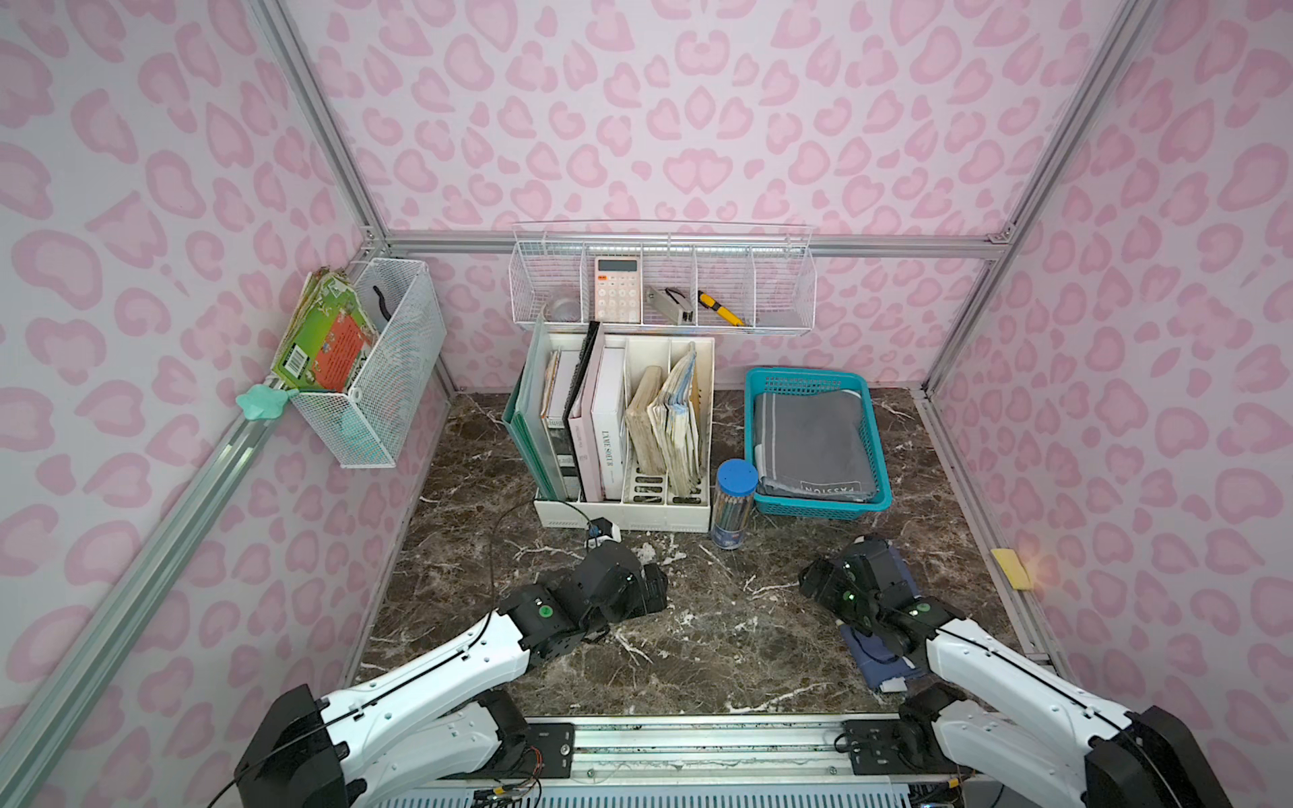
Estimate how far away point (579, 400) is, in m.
0.788
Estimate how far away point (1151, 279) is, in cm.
72.1
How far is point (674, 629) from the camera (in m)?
0.864
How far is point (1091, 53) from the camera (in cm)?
75.6
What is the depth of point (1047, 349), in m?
0.909
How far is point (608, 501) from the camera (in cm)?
102.2
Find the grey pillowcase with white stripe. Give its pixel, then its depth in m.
(808, 444), 1.012 m
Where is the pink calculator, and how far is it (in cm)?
(617, 278), 96.5 cm
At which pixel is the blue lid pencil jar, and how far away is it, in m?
(736, 483), 0.812 m
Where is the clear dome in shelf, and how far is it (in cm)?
(567, 310), 99.9 cm
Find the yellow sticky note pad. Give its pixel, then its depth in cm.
(1020, 578), 95.5 cm
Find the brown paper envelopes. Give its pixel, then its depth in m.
(664, 432), 0.880 m
